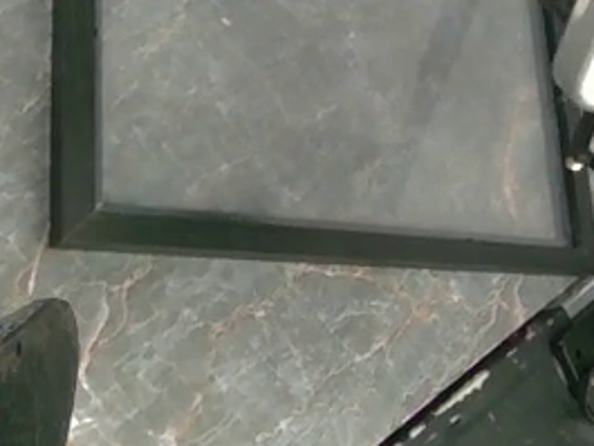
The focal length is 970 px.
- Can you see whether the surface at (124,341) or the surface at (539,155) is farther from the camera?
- the surface at (539,155)
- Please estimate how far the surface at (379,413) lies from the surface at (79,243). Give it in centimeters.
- 17.8 cm
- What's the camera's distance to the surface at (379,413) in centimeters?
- 49.4 cm
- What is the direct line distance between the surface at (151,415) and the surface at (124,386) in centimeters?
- 1.8 cm
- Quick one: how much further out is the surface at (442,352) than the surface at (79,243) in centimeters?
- 10.8 cm
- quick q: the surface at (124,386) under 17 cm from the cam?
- no
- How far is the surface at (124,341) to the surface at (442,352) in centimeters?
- 18.2 cm
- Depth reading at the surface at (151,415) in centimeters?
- 42.8 cm
